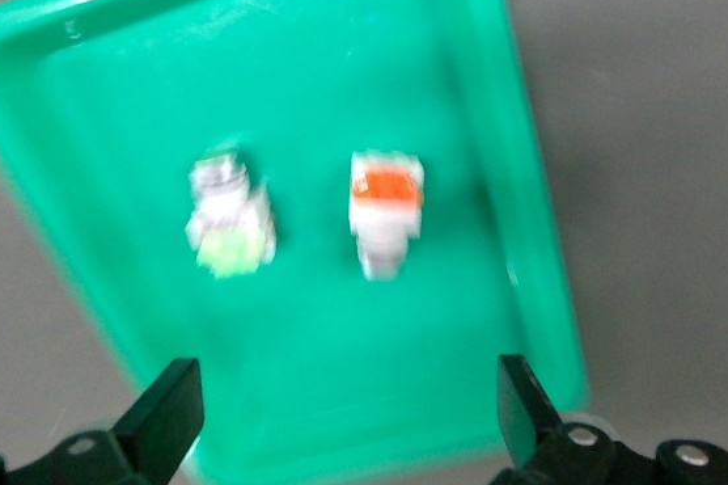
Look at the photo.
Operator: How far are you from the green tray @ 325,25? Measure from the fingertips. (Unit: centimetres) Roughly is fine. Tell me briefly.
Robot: The green tray @ 325,25 lies roughly 18 centimetres from the fingertips.
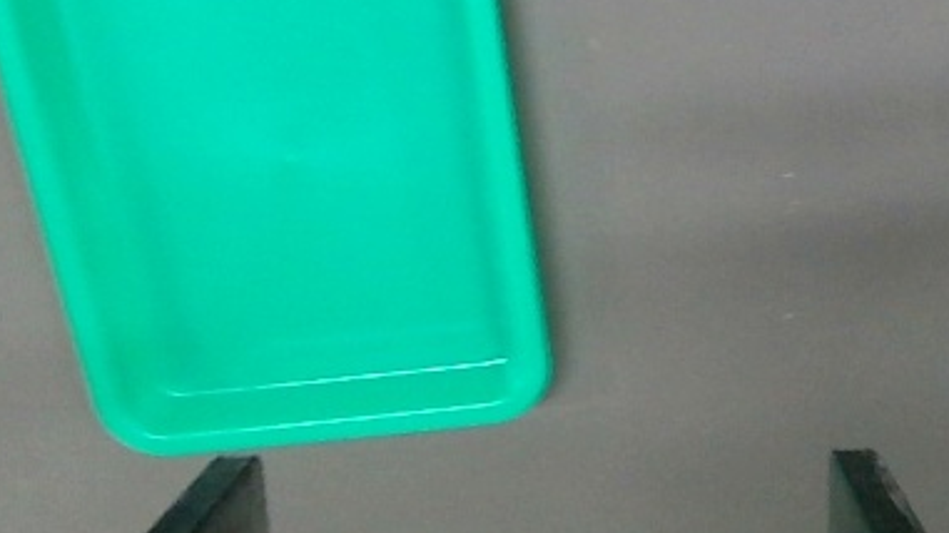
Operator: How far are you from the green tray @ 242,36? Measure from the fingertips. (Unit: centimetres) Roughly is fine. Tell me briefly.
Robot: The green tray @ 242,36 lies roughly 43 centimetres from the fingertips.
